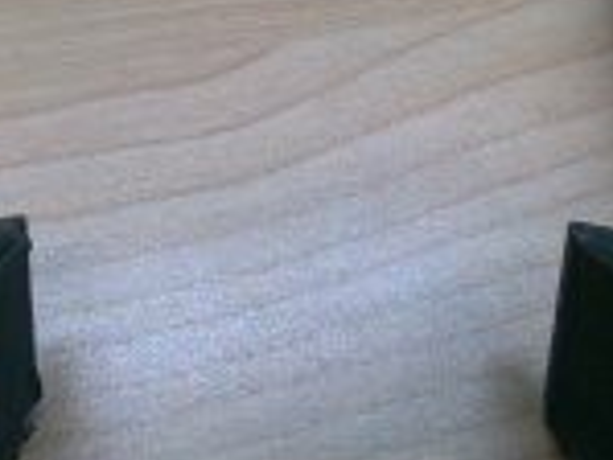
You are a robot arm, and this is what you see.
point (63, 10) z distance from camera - 13.6 cm
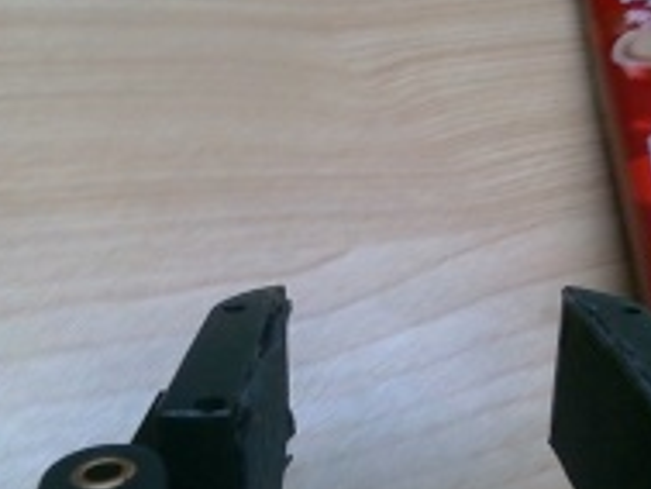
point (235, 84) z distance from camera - 16.9 cm
